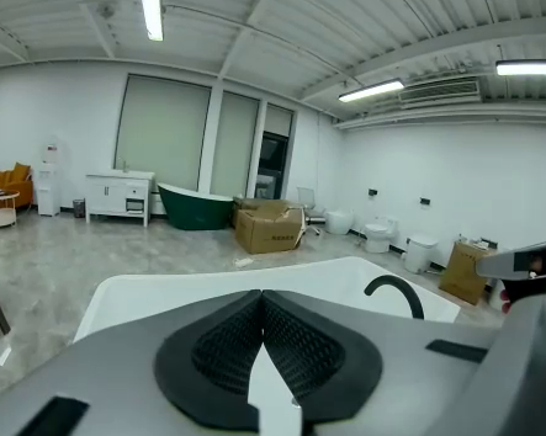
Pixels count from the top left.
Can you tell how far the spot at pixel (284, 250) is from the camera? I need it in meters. From the lens, the spot at pixel (284, 250) is about 2.61 meters away.
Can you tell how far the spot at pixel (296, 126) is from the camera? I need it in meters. From the lens, the spot at pixel (296, 126) is about 3.83 meters away.
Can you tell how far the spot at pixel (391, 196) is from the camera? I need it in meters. From the lens, the spot at pixel (391, 196) is about 3.37 meters away.
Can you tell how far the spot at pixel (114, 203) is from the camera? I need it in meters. From the lens, the spot at pixel (114, 203) is about 2.20 meters away.
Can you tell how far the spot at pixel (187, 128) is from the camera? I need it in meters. From the lens, the spot at pixel (187, 128) is about 2.97 meters away.
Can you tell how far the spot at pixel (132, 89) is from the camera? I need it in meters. From the lens, the spot at pixel (132, 89) is about 2.28 meters away.
